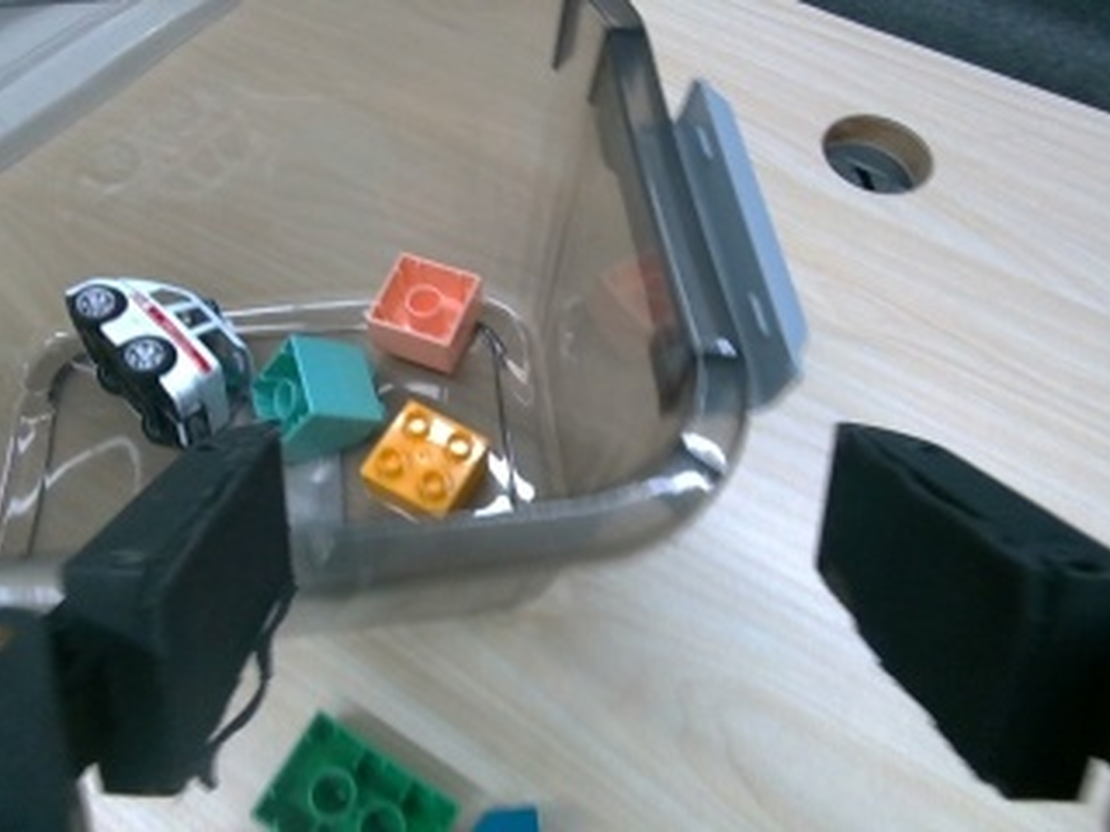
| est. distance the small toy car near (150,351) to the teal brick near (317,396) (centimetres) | 5.3 |
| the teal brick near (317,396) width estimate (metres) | 0.043 |
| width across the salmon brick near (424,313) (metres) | 0.036 |
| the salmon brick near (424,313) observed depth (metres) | 0.266 |
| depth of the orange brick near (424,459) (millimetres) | 245 |
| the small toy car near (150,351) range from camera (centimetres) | 23.6 |
